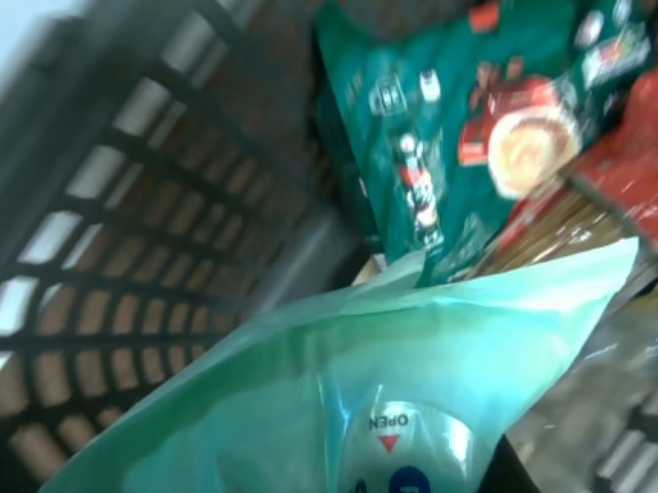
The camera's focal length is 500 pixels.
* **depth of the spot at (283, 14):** 10.0 inches
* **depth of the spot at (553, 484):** 9.5 inches
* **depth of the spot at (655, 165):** 10.0 inches
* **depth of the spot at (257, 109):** 10.9 inches
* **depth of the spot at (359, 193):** 11.2 inches
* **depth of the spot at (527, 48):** 10.7 inches
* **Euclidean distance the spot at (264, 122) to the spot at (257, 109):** 0.5 inches
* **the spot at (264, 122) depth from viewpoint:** 11.3 inches
